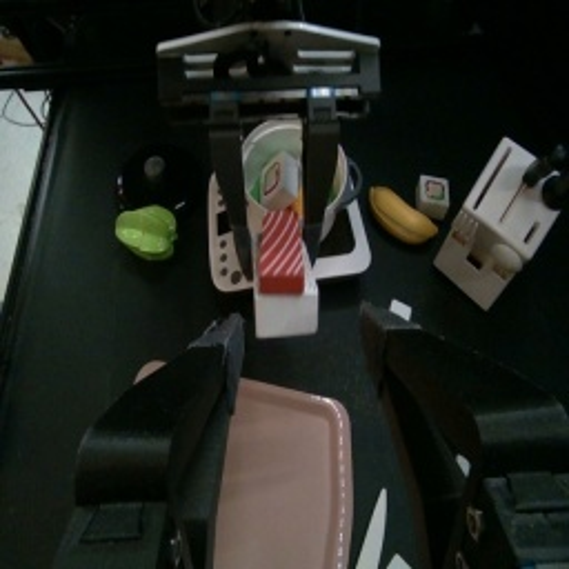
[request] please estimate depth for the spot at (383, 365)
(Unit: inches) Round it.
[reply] 5 in.
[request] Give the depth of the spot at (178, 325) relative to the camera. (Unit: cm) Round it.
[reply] 42 cm.
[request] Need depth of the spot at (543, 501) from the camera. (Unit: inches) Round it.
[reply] 3 in.
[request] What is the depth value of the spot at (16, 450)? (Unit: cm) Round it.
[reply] 35 cm.
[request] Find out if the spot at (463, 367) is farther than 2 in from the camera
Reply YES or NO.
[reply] YES.
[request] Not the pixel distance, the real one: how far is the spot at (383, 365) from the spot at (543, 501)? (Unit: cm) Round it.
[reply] 6 cm.
